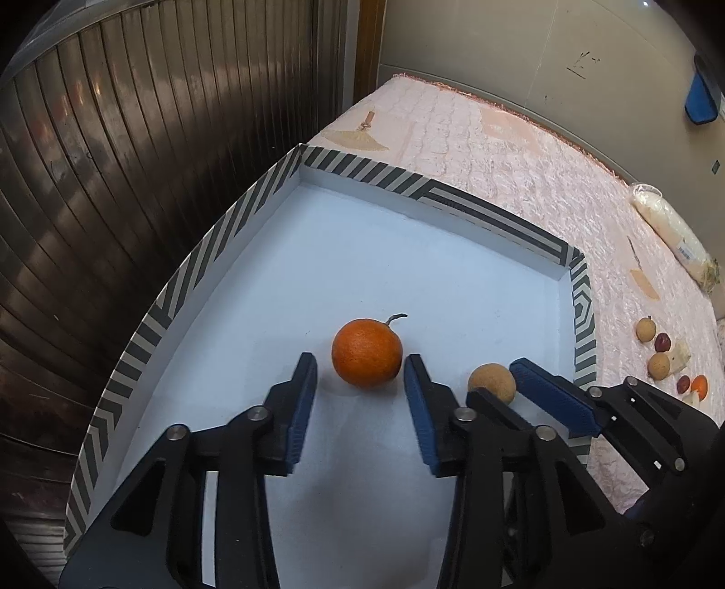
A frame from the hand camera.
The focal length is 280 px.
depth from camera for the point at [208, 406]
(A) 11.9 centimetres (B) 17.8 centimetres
A
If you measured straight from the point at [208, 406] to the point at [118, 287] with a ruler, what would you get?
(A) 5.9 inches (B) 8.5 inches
B
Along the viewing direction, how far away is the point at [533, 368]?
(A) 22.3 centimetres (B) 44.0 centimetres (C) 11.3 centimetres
C
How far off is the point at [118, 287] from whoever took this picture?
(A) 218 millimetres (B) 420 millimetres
A
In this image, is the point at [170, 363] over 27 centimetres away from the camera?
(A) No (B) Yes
A
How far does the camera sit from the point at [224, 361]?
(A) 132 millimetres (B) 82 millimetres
A
